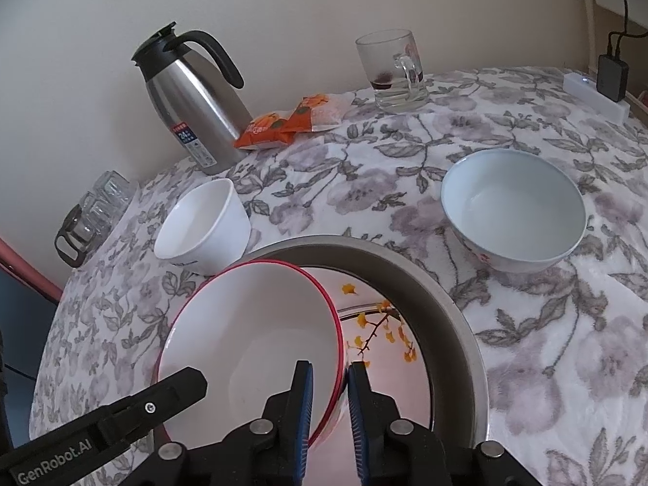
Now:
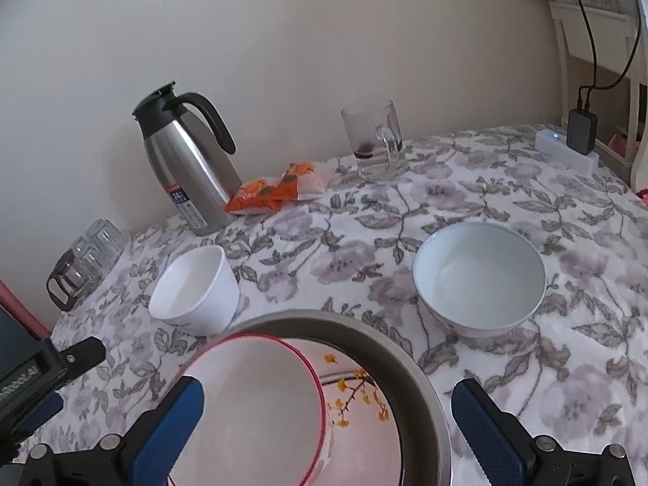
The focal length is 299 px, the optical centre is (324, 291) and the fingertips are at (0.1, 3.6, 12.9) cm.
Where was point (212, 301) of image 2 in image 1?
[220, 236]
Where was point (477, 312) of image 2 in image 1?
[511, 242]
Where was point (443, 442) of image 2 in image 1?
[480, 382]
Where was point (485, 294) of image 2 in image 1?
[519, 227]
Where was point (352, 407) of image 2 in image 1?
[373, 346]
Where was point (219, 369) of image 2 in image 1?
[223, 303]
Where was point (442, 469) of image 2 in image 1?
[478, 412]
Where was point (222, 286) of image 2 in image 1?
[231, 220]
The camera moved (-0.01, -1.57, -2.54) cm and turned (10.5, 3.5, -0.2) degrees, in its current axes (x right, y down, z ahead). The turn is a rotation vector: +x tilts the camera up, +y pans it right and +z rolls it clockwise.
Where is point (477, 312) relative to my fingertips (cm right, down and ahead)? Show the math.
In image 1: (511, 242)
Lens distortion: too large to triangulate
Estimated depth ≈ 23.2 cm
Right of the camera ≈ 13.1 cm
Down from the camera ≈ 1.8 cm
Offset = (right, down, depth) − fingertips = (13.1, 1.8, 23.2) − (0.1, 3.6, 12.9) = (13.0, -1.8, 10.3) cm
Between the fingers? no
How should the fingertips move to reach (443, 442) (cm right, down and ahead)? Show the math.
In image 1: (480, 382)
Lens distortion: noticeable, but triangulation still works here
Corrected for the turn = (480, 382) rotated by (-10.5, -3.5, 0.2) degrees = (468, 443)
Parallax in x = 468 − 443 = 25 px
Pixels from centre = 468 − 324 = 144 px
Depth = (focal length × move right − pixels from centre × move ahead) / parallax = (299 × (-0.01) − 144 × (-2.54)) / 25 = (-2.99 − (-365.76)) / 25 = 362.77 / 25 = 14.5 cm
Right of the camera ≈ 6.8 cm
Down from the camera ≈ 8.7 cm
Offset = (right, down, depth) − fingertips = (6.8, 8.7, 14.5) − (0.1, 3.6, 12.9) = (6.7, 5.1, 1.6) cm
Between the fingers? no
